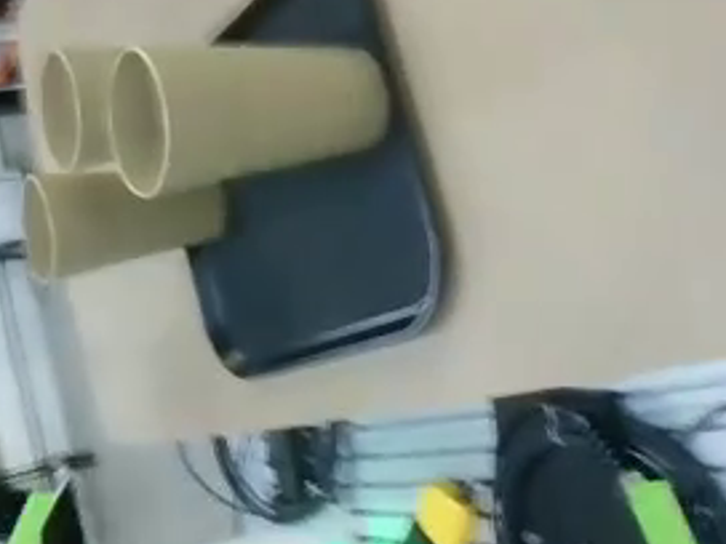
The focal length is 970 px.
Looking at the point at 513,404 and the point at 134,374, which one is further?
the point at 134,374

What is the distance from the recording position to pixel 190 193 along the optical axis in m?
0.764

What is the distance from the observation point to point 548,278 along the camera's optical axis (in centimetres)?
51.7

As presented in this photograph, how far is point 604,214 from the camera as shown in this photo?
1.560ft

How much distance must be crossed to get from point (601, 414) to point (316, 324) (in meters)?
0.217

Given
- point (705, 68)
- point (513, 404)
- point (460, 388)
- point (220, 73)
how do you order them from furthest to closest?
1. point (513, 404)
2. point (460, 388)
3. point (220, 73)
4. point (705, 68)

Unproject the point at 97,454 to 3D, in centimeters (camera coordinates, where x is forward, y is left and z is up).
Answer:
(394.1, 111.8, -77.8)

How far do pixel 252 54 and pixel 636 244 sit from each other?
239 millimetres

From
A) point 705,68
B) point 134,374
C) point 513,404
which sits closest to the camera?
point 705,68

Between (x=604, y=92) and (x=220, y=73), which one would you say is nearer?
(x=604, y=92)

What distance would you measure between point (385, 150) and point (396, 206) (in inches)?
1.41

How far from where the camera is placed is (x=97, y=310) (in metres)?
1.111

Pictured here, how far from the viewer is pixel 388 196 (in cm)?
60.6

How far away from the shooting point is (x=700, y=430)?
623 mm

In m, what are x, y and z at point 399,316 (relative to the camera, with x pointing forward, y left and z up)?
(0.622, -0.023, -0.028)

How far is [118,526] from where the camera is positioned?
3903 mm

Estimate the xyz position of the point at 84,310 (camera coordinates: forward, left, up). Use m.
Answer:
(1.159, 0.343, -0.049)

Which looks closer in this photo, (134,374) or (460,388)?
(460,388)

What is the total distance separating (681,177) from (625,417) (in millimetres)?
282

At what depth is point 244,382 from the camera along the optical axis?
2.711ft

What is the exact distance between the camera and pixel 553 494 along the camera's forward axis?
728 mm

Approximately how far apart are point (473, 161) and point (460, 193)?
0.024m

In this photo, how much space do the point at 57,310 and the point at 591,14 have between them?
13.002ft
